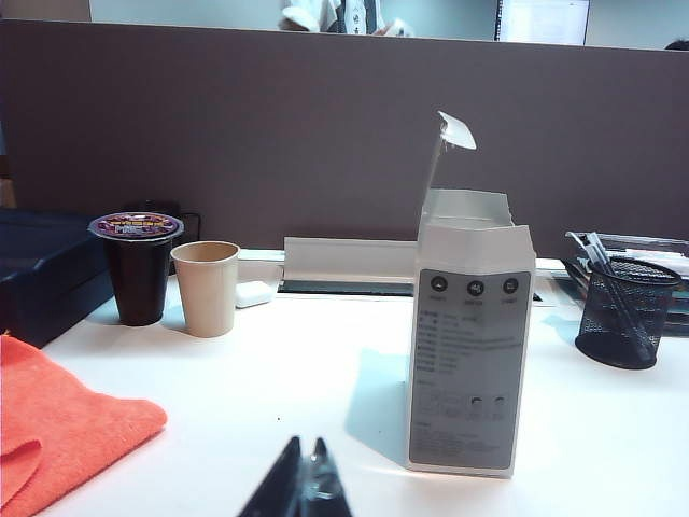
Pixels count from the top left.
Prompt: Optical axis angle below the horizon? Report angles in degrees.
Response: 18

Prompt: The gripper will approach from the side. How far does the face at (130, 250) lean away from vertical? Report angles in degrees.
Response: 19

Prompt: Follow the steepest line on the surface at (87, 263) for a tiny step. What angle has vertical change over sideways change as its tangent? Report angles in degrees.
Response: 90

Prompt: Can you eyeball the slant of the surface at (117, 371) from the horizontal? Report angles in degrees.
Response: 0

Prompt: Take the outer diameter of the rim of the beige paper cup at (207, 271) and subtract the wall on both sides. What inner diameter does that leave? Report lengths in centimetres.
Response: 6.5

